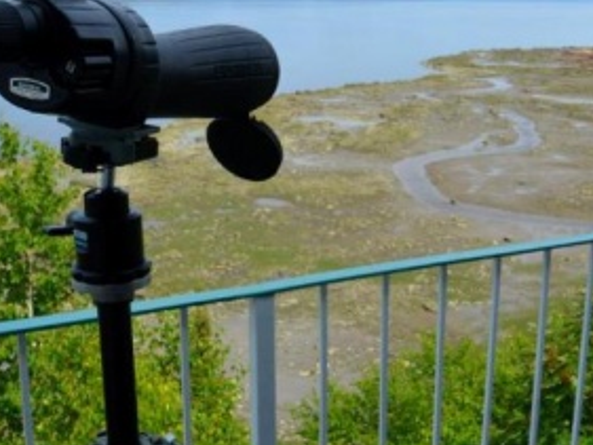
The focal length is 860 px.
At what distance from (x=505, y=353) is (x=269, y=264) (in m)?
9.75

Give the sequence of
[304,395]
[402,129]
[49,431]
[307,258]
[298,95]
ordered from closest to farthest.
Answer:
1. [49,431]
2. [304,395]
3. [307,258]
4. [402,129]
5. [298,95]

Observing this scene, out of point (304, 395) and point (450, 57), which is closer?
point (304, 395)

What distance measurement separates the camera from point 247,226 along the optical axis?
71.3ft

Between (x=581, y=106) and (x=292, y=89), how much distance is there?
621 inches

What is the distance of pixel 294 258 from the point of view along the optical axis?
776 inches

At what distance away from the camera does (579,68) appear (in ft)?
223

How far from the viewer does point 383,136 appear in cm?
3329

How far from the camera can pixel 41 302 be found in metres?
12.7

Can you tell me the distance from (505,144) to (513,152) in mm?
1713

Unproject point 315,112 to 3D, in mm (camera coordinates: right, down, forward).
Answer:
(884, -4907, 38324)

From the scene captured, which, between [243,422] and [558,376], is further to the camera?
[243,422]

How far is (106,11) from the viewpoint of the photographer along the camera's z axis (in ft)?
2.80

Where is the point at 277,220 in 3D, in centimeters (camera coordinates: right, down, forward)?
(-47, -6, 2237)

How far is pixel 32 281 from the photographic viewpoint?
1290cm

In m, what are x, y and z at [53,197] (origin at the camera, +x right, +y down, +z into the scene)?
(-3.61, -0.38, 13.14)

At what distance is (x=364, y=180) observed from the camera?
26.5 meters

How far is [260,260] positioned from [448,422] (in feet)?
33.7

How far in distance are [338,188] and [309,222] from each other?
341 centimetres

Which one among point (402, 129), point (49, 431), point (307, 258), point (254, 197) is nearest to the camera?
point (49, 431)

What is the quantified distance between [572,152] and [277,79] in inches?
1276

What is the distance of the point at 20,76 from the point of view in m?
0.86

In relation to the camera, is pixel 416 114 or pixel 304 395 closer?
pixel 304 395
